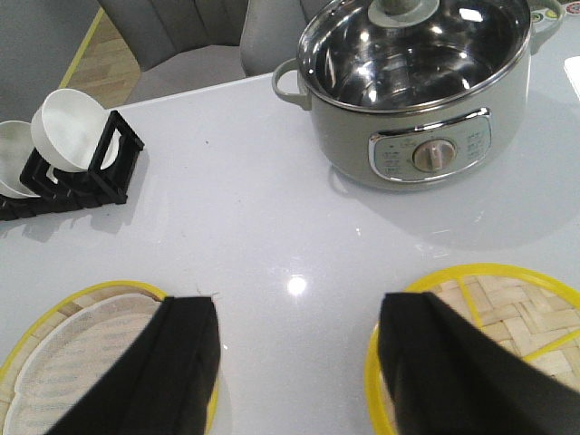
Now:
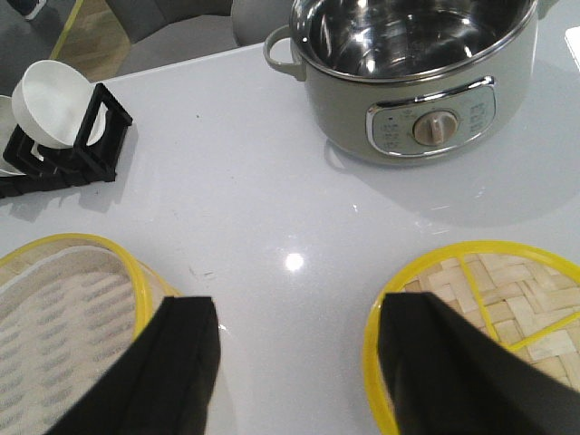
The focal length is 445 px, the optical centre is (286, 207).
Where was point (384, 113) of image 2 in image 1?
[385, 141]
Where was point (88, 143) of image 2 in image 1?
[102, 167]
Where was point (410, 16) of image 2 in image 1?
[410, 50]
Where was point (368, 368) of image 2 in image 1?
[370, 387]
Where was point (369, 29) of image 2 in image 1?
[371, 62]
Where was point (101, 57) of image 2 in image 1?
[112, 84]
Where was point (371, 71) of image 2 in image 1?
[373, 101]
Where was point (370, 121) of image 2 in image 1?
[372, 149]
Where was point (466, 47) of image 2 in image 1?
[464, 79]
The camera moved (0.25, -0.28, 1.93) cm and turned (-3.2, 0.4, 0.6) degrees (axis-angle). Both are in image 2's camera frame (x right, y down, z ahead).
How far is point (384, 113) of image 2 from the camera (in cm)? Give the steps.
In image 1: (385, 141)
Lens distortion: small
With the camera's turn undone = (385, 141) rotated by (3.2, -0.4, -0.6) degrees = (382, 114)
Shift in x = 382 - 384 = -2 px, too small to triangulate
Depth by eye ~ 41.7 cm
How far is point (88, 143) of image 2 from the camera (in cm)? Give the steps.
In image 1: (102, 167)
Lens distortion: small
With the camera's turn undone = (102, 167) rotated by (3.2, -0.4, -0.6) degrees = (97, 144)
Shift in x = 97 - 88 = 9 px, too small to triangulate
Depth by eye ~ 60.9 cm
